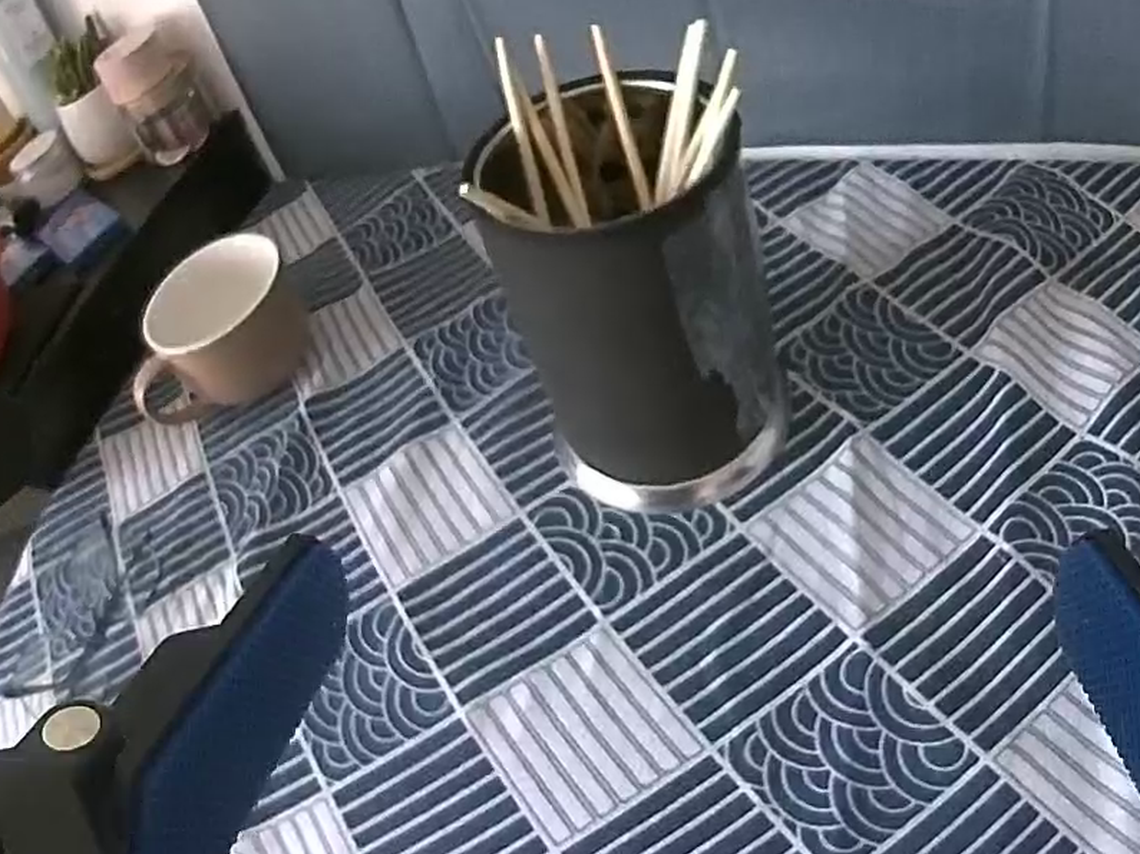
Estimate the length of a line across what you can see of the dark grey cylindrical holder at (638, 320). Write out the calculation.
Physical size ≈ 10.0 cm
Opposite edges: (539, 377), (765, 293)
Size in the image = √((765 − 539)² + (377 − 293)²) = 241 px
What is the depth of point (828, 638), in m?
0.342
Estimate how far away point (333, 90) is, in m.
0.611
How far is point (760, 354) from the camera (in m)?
0.382
